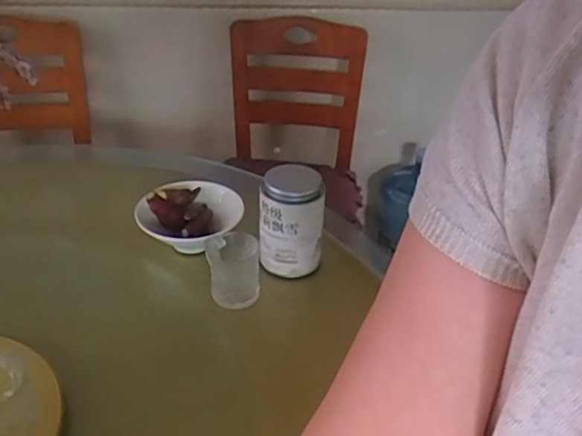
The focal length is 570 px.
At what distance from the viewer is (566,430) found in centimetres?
24.4

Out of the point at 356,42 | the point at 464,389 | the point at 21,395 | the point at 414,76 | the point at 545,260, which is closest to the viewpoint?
the point at 545,260

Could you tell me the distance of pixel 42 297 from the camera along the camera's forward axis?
88.7cm

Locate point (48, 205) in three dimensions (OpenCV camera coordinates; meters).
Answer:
(-0.450, -0.023, 1.051)

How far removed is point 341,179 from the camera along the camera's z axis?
1820 millimetres

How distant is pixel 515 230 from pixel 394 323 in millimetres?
77

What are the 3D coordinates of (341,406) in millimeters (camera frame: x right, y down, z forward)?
(27, 101, 305)

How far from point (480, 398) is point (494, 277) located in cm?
6.2

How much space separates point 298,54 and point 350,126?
0.27 m

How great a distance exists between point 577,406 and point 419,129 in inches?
69.92

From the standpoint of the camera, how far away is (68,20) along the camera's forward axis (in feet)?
5.56

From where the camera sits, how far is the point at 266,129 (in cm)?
179.8

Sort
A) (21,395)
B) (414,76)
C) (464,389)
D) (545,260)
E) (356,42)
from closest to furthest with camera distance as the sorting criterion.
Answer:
(545,260) → (464,389) → (21,395) → (356,42) → (414,76)

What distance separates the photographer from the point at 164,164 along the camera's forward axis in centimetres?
119.9

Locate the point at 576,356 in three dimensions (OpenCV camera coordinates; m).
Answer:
(0.116, 0.056, 0.230)

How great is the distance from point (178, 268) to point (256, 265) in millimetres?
192

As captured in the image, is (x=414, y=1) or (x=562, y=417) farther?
(x=414, y=1)

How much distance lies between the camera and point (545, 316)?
0.744ft

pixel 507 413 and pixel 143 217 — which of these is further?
pixel 143 217

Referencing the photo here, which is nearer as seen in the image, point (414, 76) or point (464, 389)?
point (464, 389)

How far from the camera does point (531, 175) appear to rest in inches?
9.45

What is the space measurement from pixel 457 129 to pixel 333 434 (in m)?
0.17

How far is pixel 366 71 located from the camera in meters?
1.68
